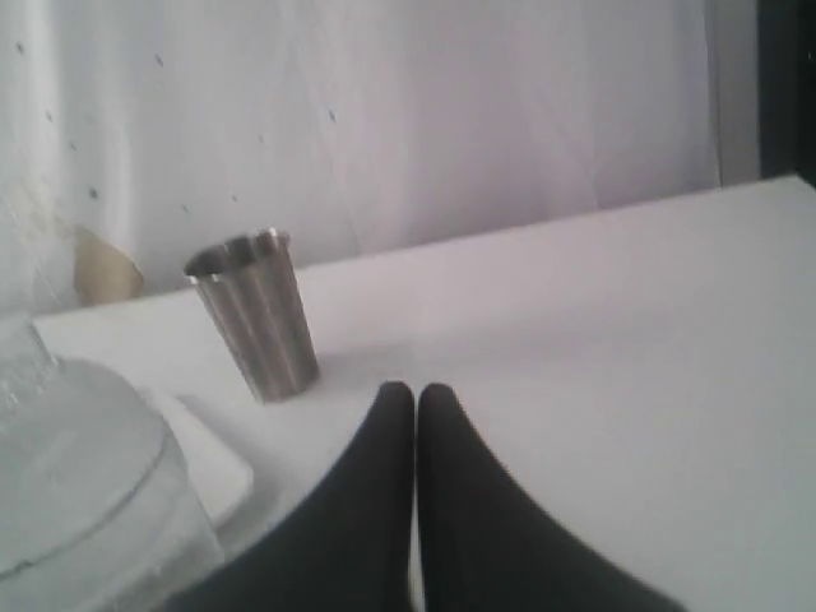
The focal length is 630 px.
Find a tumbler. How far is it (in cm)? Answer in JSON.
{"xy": [254, 333], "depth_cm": 52.7}
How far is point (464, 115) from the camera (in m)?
0.803
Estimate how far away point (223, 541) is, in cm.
41.4
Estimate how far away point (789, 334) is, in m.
0.463
